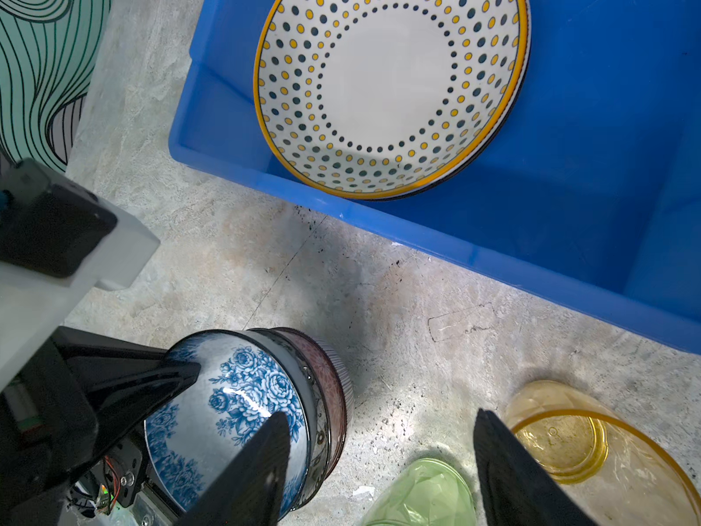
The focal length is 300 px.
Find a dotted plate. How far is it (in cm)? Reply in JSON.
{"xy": [387, 83], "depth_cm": 24.2}
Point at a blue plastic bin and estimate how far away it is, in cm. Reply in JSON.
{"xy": [629, 218], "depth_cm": 20.2}
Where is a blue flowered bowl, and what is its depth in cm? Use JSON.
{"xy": [200, 430], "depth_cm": 21.6}
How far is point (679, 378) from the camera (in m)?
0.190
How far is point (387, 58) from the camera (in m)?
0.243
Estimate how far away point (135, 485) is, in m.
0.346
